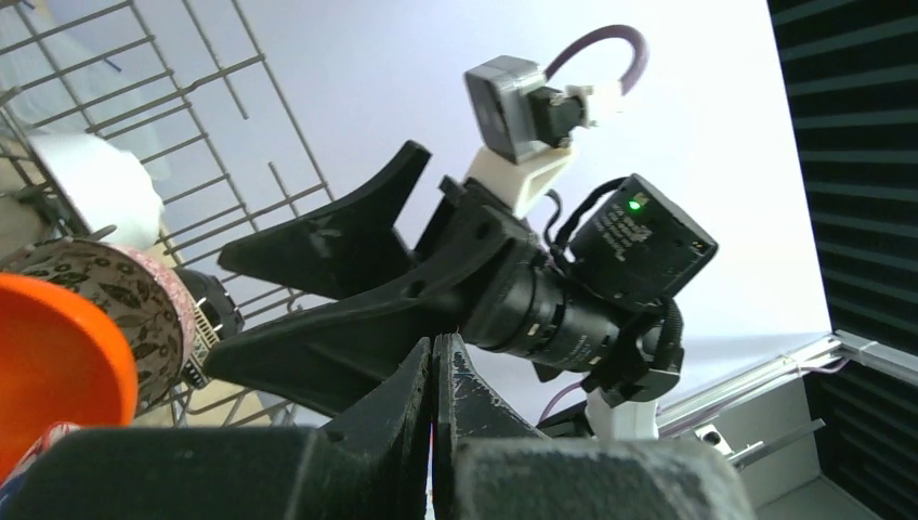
The width of the white bowl seen at (100,176) is 5.8 cm.
Looking through the camera, the white bowl seen at (100,176) is about 33.0 cm away.
